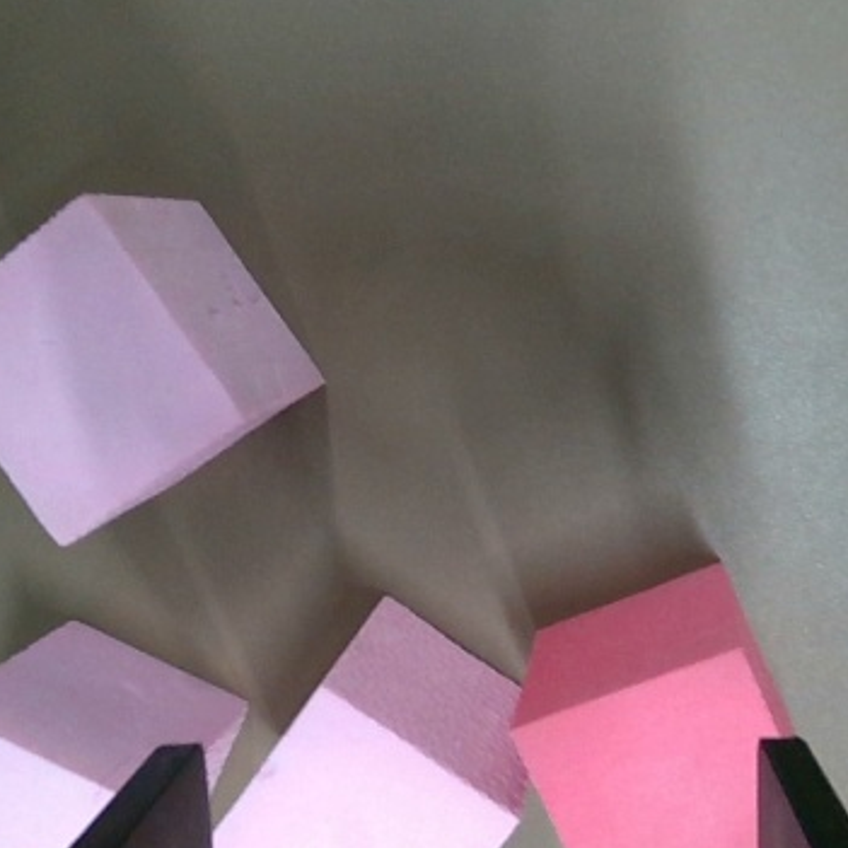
Suppose the pink block seen at (114, 353) and the purple block seen at (387, 796) trade spots. Would the pink block seen at (114, 353) then be the one farther right in the image?
A. no
B. yes
Answer: B
If a caption for this image read 'the purple block seen at (387, 796) is on the right, the pink block seen at (114, 353) is on the left', would the caption contain an error?
A. no
B. yes
Answer: A
